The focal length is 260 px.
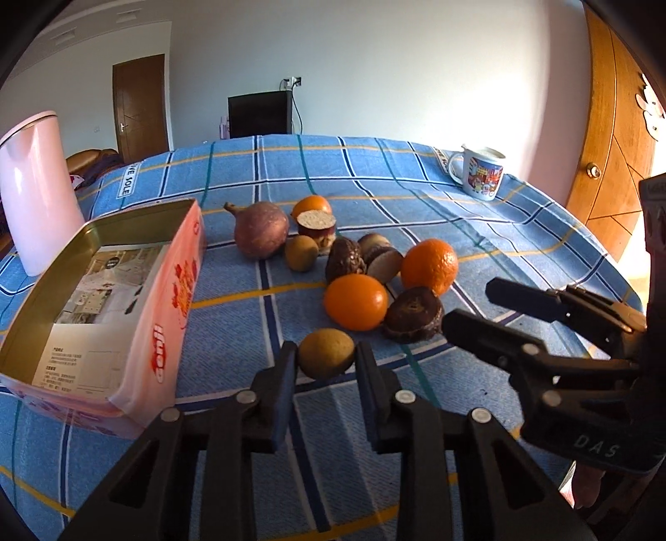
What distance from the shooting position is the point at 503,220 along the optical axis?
337mm

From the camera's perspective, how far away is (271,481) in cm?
8.8

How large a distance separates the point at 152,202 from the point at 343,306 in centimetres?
34.0

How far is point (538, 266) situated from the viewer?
0.245 metres

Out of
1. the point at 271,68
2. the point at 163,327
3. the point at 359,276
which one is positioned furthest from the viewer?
the point at 271,68

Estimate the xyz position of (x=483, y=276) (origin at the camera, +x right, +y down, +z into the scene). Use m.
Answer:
(0.153, -0.008, 0.213)

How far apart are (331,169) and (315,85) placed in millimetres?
1406

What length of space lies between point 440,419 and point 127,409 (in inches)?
4.65

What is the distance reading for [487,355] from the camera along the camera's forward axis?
0.090 meters

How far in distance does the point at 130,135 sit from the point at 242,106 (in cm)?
278.6

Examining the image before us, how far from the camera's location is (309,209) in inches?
9.53

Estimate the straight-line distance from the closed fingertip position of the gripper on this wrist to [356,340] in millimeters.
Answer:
30

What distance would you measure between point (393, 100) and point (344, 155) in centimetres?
104.4

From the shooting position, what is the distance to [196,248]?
19.2 centimetres

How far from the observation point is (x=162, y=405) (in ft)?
0.327

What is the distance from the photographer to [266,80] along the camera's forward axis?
1463mm

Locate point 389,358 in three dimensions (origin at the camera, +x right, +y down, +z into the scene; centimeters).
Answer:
(3.8, 4.5, 14.5)

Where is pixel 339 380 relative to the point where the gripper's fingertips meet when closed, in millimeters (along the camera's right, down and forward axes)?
(8, 18, 1)

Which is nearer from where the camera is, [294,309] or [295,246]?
[294,309]

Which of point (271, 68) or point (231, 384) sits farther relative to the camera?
point (271, 68)

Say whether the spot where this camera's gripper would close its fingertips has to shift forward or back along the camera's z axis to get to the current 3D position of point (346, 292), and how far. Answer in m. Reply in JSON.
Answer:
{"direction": "forward", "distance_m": 0.019}

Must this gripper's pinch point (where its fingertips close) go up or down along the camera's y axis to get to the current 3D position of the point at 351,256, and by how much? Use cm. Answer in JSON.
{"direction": "up", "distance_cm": 5.4}

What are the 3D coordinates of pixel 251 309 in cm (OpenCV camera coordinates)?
(-5.1, 1.7, 16.9)

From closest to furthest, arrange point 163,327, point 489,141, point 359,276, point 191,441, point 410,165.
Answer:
point 191,441, point 163,327, point 359,276, point 410,165, point 489,141

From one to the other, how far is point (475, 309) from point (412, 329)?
83mm

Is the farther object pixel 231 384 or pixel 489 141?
pixel 489 141

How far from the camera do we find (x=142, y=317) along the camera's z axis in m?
0.099
